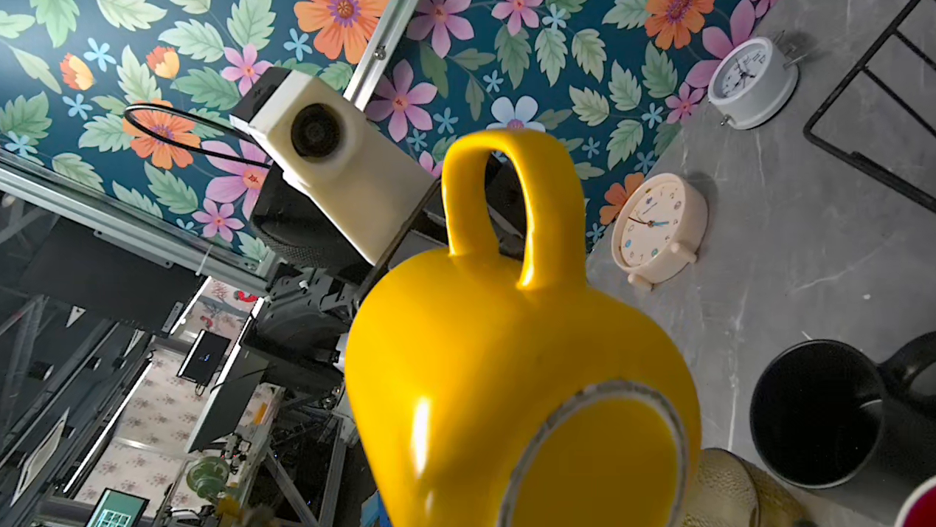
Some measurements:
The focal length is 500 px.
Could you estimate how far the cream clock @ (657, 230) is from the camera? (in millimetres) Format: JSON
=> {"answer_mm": 588}
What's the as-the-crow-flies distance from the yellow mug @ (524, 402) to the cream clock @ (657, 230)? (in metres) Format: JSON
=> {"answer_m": 0.516}
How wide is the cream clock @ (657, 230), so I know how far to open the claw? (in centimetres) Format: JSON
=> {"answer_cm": 12.0}
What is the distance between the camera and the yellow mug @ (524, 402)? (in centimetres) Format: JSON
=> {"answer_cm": 9.8}
